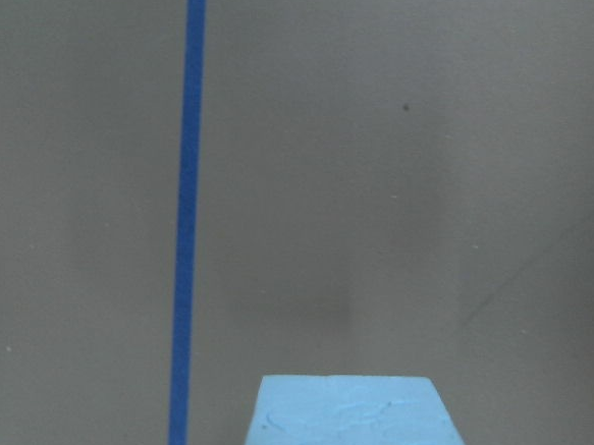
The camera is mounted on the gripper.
[request] Give me the range from the camera to the point at column 149, row 86. Use inches.
[reply] 9.8 in
[request] Does the point at column 485, row 160 fall at a range of less than 4 in from the camera?
[reply] no
[request] Of the point at column 362, row 426 and the point at column 301, row 191, which lies nearer to the camera?
[reply] the point at column 362, row 426
